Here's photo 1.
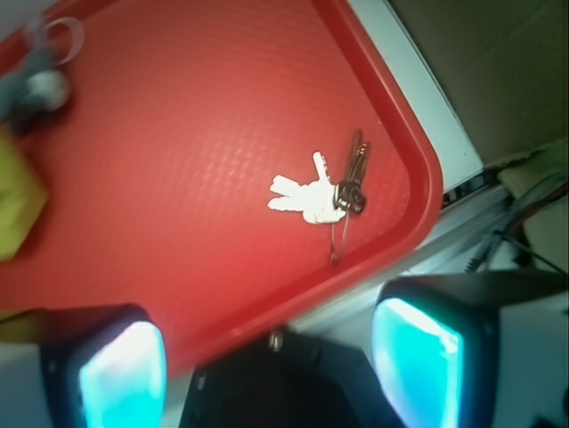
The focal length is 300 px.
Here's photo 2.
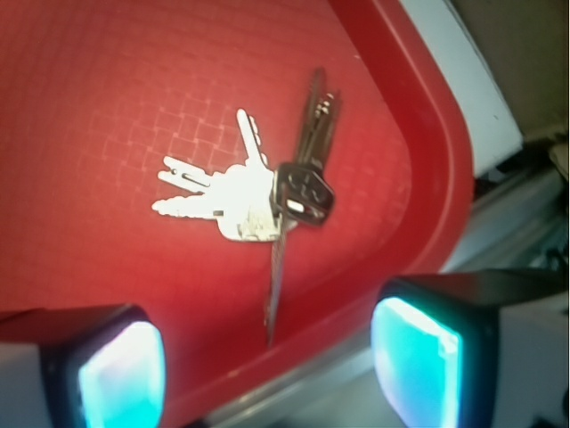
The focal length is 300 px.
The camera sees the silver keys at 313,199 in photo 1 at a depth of 0.210 metres.
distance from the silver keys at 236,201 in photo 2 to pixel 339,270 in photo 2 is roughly 0.050 metres
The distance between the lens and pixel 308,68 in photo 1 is 0.221 metres.
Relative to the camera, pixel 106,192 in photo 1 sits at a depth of 0.217 metres.
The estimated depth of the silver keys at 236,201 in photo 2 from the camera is 0.112 metres.
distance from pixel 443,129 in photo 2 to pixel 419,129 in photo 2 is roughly 0.009 metres
